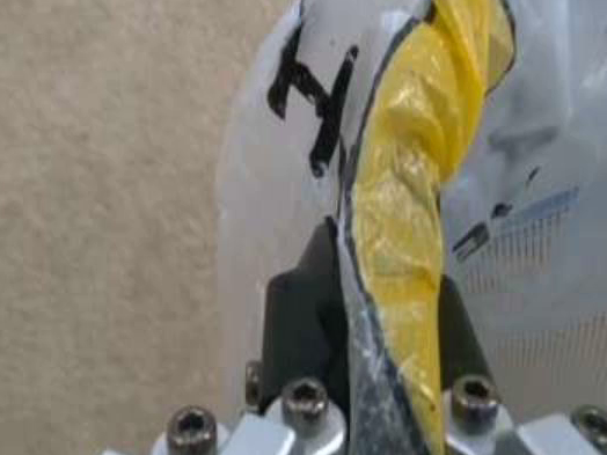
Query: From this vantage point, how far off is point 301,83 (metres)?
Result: I'd estimate 0.14 metres.
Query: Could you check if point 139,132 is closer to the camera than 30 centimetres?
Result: No.
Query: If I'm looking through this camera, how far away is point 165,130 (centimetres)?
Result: It's about 46 centimetres away.
